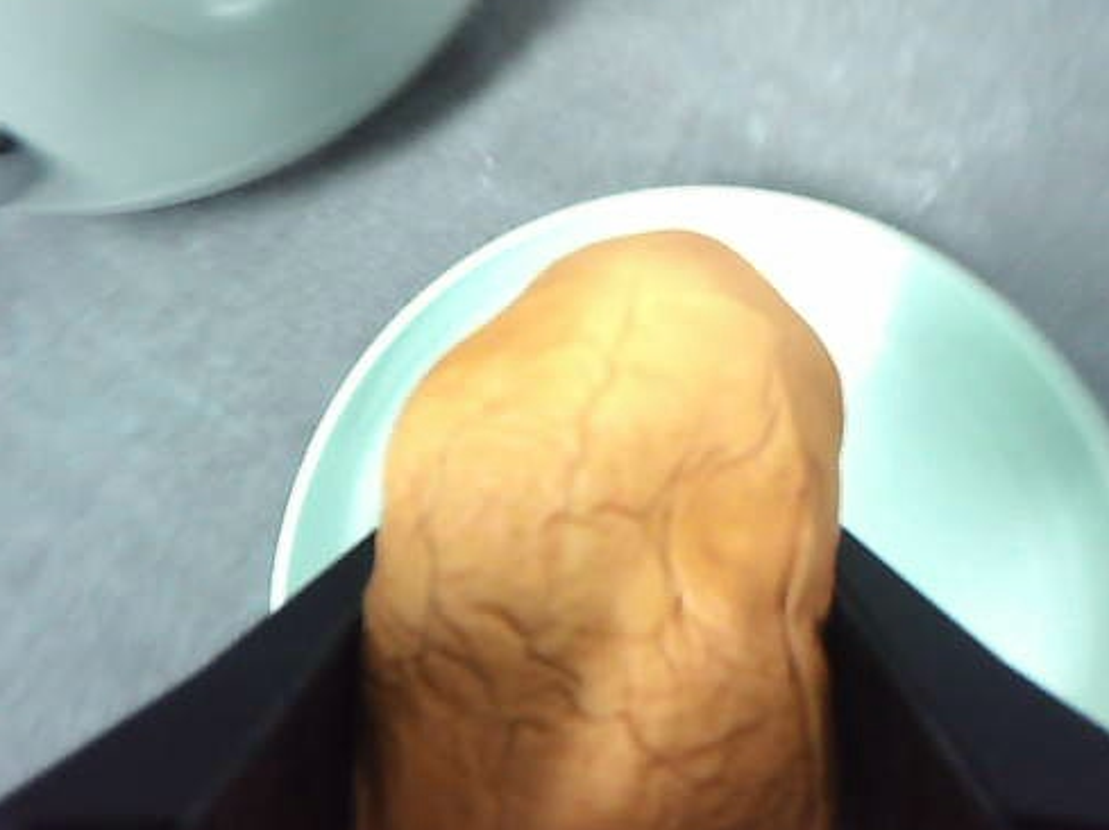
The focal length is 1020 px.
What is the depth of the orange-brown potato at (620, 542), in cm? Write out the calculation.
True span: about 4.4 cm
Edge pixels: (380, 537), (833, 548)
Span in the image = sqrt((833 - 380)^2 + (548 - 537)^2) = 453 px
Distance = focal length * true span / span in the image = 1020 * 4.4 / 453 = 9.9 cm
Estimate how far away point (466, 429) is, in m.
0.097
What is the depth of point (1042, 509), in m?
0.248
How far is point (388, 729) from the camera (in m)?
0.093
